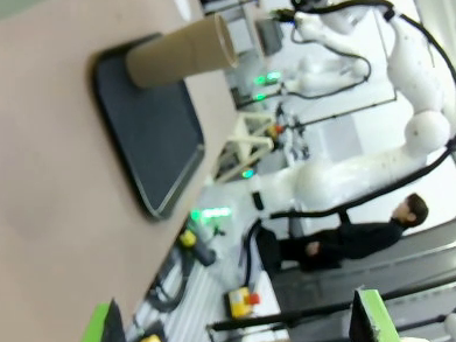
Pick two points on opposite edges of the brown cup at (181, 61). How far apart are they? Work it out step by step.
Actual span ≈ 6.8 cm
Opposite edges: (173, 33), (186, 77)
Apparent span = √((186 - 173)² + (77 - 33)²) = 46 px
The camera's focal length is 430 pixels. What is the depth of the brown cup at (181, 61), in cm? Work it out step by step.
Depth = focal length × actual span / apparent span = 430 × 6.8 / 46 = 63.6 cm
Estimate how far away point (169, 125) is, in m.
0.75
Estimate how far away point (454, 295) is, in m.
3.16
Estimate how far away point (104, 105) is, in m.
0.54
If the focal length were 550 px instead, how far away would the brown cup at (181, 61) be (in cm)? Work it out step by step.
Depth = focal length × actual span / apparent span = 550 × 6.8 / 46 = 81.3 cm
